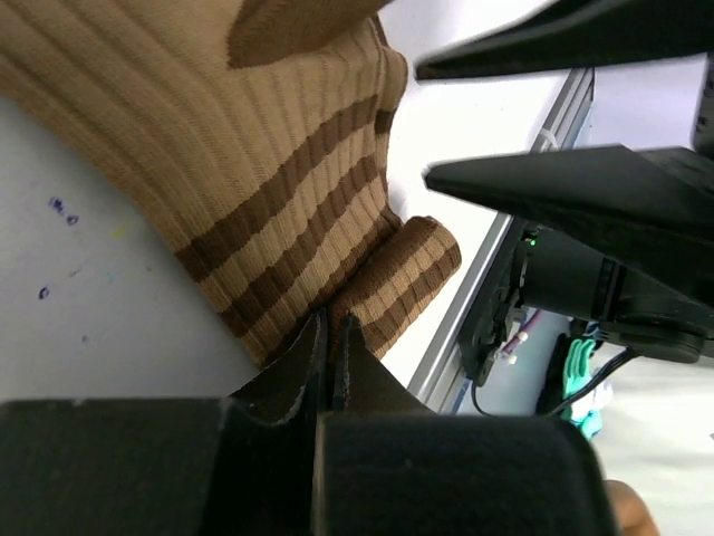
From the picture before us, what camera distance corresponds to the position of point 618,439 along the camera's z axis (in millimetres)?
681

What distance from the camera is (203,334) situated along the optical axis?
0.383ft

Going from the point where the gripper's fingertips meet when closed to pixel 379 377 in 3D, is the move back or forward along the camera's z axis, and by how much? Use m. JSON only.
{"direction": "back", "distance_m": 0.059}

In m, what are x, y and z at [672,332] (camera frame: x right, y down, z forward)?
(0.193, 0.037, 0.263)

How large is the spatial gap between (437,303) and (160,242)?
0.578 feet

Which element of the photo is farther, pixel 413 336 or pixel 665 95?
pixel 665 95

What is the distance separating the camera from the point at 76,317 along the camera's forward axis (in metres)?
0.089

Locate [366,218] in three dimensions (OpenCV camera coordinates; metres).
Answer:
(0.004, -0.018, 0.152)

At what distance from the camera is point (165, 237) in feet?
0.313

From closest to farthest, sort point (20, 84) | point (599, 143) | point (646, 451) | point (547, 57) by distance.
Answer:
1. point (20, 84)
2. point (547, 57)
3. point (599, 143)
4. point (646, 451)

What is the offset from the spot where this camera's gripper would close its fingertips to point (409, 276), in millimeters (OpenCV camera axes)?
(26, -16, 8)

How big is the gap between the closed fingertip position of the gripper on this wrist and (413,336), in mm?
90

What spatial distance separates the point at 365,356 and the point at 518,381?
0.438m

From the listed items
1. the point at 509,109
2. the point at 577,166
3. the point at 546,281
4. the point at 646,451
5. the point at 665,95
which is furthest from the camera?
the point at 646,451

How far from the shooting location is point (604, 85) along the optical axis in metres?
0.495

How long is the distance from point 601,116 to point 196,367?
1.865 feet

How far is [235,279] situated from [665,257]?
0.325 ft

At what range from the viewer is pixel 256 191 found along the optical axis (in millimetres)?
107

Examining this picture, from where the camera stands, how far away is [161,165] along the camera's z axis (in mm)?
89

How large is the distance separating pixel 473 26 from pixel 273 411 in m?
0.215

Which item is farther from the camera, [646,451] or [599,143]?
[646,451]

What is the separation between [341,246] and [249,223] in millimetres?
43

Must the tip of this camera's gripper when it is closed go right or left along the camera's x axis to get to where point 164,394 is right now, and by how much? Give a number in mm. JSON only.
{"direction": "left", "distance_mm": 43}

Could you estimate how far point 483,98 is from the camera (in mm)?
243

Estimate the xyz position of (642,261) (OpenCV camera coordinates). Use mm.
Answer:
(63, -2, 96)

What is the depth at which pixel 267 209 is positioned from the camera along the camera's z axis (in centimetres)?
11.2

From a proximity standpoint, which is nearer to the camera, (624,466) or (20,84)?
(20,84)
